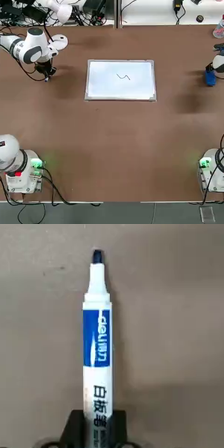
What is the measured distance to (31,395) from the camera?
0.570 ft

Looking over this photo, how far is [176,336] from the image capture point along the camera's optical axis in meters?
0.15

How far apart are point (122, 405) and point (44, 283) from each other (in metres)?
0.08

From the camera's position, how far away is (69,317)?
0.16 m

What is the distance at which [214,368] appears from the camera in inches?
5.92

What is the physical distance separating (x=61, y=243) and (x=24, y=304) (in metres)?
0.04

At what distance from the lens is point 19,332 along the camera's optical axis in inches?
6.46

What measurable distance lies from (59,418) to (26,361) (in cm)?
4.0

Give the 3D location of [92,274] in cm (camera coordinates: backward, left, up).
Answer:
(-14.3, 0.9, 3.0)

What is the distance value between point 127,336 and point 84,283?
3.6cm

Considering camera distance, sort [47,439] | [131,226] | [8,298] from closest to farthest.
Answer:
[131,226] < [8,298] < [47,439]

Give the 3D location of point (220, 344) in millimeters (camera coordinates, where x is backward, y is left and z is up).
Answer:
(-146, -55, -4)

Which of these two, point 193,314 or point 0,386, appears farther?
point 0,386

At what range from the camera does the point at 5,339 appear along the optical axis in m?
0.17

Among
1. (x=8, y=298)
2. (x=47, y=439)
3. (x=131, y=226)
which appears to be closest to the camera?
(x=131, y=226)

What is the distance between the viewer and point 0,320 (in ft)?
0.54

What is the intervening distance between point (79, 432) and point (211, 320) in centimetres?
8.4

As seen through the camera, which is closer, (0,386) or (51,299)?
(51,299)

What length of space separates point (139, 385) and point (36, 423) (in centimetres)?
7.0

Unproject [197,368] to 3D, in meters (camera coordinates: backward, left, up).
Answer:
(-0.152, -0.045, -0.017)

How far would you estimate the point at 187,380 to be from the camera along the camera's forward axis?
15.5 cm

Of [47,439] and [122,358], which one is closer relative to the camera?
[122,358]

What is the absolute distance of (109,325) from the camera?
145 mm
